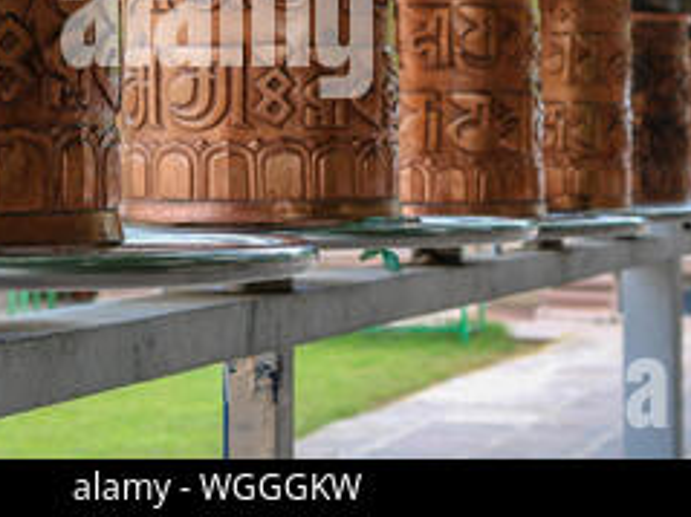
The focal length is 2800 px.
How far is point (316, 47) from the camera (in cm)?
393.3
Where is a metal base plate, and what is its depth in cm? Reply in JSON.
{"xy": [417, 232], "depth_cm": 388.6}
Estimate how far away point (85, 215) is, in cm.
346.7
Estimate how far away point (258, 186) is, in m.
3.898
